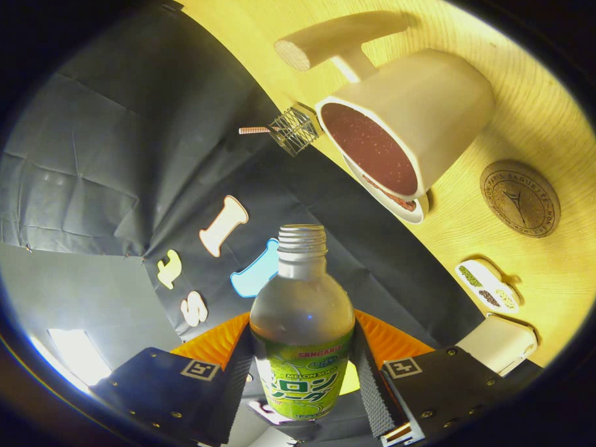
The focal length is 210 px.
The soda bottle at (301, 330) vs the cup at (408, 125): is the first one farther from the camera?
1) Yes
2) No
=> 1
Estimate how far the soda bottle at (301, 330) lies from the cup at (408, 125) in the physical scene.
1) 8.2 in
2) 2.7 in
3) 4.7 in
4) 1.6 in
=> 3
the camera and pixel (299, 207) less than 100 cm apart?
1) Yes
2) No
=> 1
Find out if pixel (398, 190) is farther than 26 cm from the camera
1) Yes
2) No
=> 2
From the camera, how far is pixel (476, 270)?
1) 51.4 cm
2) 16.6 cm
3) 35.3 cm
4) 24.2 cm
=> 4
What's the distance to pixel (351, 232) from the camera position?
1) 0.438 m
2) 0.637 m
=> 2
